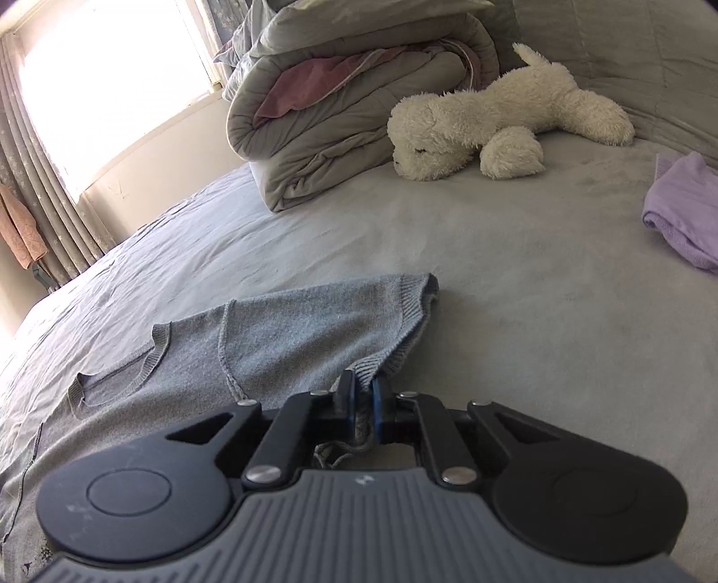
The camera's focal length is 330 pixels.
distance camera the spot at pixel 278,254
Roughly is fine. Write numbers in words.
Thirty-eight centimetres
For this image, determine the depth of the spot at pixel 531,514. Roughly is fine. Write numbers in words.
Four centimetres
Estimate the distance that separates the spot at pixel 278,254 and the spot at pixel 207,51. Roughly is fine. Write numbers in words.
Two hundred twenty-six centimetres
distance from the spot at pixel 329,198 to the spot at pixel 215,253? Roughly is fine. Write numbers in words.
Nineteen centimetres
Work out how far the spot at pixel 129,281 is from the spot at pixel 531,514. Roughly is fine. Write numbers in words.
Seventy-nine centimetres
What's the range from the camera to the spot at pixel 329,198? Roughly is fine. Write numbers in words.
Forty-seven centimetres
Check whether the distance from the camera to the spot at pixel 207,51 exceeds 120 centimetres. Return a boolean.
True
